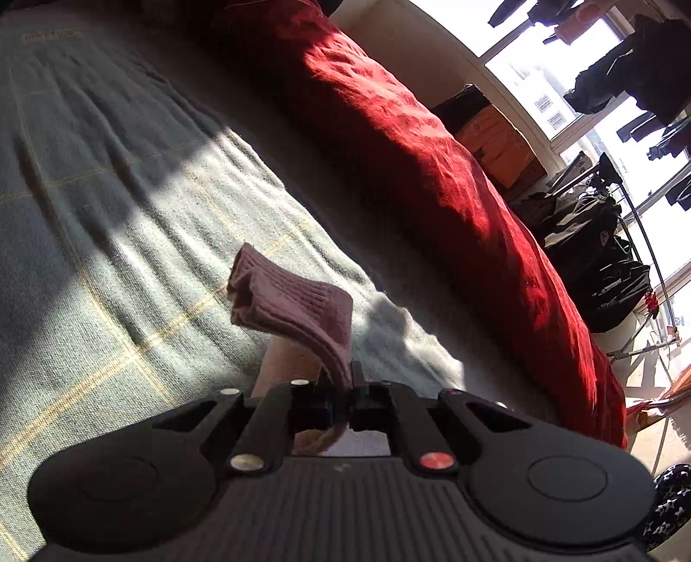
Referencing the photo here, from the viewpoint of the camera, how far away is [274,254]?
0.312 m

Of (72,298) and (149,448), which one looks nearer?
(149,448)

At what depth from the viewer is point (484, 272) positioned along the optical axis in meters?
0.521

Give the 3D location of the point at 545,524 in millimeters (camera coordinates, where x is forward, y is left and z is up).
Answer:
(35, -35, -40)

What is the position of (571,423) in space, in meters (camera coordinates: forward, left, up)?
(0.622, -0.594, -0.344)

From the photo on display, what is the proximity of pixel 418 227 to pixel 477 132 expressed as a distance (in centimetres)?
121.4

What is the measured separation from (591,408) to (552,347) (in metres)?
0.287

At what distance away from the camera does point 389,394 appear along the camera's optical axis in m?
0.098

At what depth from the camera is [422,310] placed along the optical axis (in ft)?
1.482

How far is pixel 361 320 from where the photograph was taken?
13.74 inches

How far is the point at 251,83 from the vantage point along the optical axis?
488 millimetres

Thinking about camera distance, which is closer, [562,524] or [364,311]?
[562,524]

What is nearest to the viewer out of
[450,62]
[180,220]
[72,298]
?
[72,298]

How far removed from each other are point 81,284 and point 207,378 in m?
0.110

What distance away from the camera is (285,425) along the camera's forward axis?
0.076 metres

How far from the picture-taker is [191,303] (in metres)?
0.219

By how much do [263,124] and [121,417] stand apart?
446 mm
